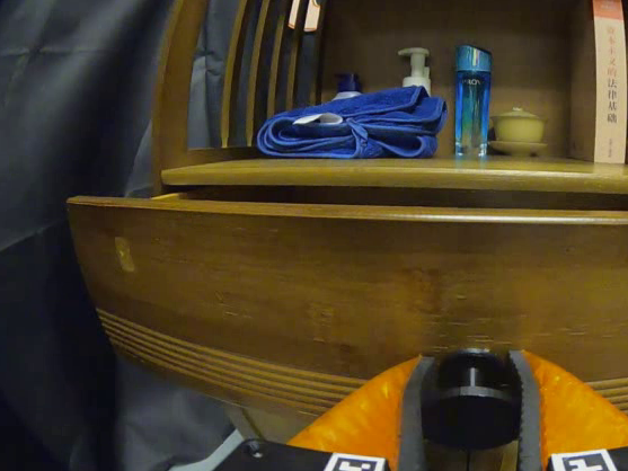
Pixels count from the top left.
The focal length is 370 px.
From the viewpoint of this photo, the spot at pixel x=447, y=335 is 15 centimeters away.
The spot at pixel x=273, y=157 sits 43 centimeters from the camera.
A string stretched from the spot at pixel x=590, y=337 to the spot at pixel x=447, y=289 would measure 7 centimeters.
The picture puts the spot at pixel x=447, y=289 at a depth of 14 centimeters.
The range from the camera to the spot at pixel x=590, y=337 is 12 centimeters.
